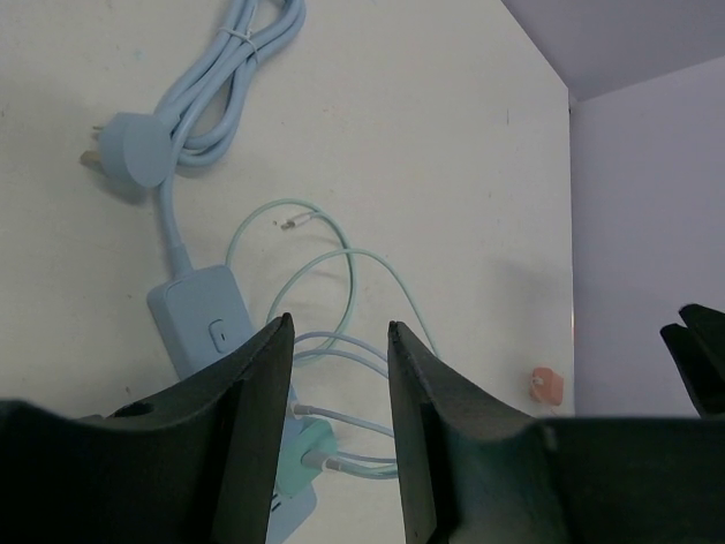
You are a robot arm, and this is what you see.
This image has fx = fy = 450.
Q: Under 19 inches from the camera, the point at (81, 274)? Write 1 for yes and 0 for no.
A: 1
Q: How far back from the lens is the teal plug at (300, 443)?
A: About 9.3 inches
